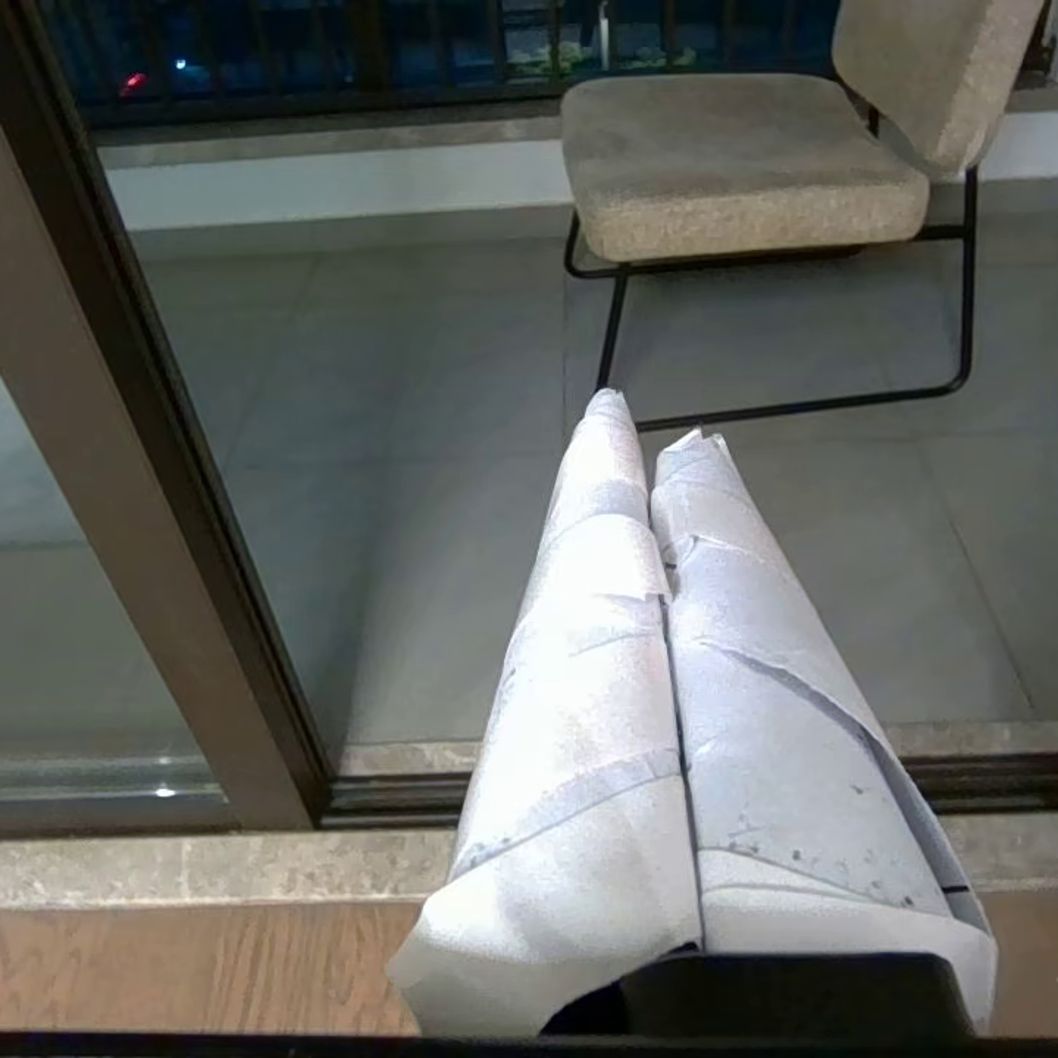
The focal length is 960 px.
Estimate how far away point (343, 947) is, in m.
1.01
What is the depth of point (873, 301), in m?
1.93
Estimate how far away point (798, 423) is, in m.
1.67
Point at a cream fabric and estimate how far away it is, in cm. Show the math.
Pixel: (729, 163)
Edge pixels: (568, 174), (887, 149)
Size in pixels = √((887 - 568)² + (174 - 149)²) = 320 px
True size ≈ 52.1 cm
Distance = focal length × true size / size in pixels = 960 × 52.1 / 320 = 156.3 cm
